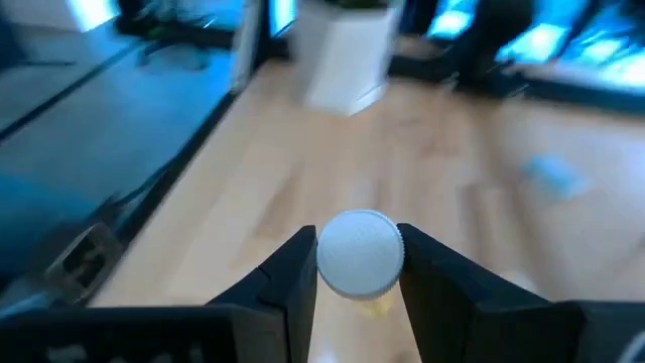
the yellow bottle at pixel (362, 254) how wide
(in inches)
Somewhere near 1.0 inches.
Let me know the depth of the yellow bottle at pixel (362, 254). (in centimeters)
Depth: 9.5 centimeters.
